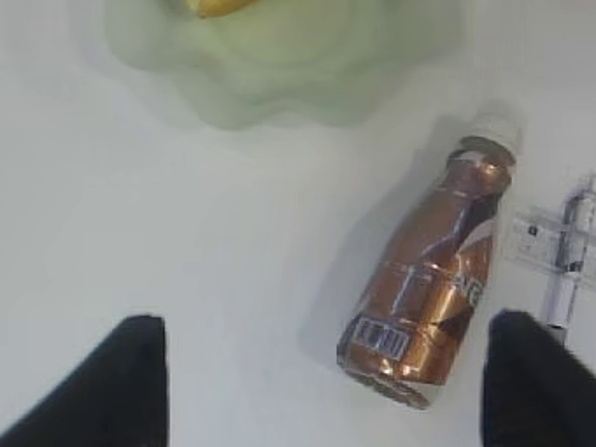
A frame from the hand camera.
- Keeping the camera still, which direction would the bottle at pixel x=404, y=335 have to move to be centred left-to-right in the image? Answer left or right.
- Left.
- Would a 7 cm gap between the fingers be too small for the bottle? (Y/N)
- N.
